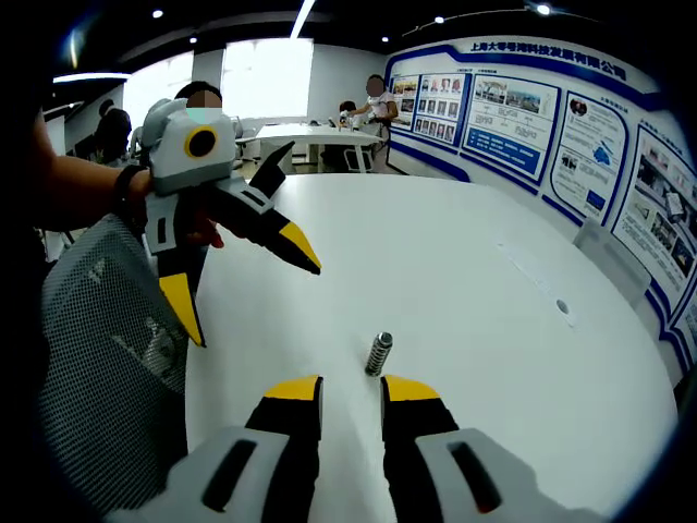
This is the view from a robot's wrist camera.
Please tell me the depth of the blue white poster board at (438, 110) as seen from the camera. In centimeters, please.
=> 251.8 centimetres.
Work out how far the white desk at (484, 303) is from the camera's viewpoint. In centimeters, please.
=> 29.9 centimetres.
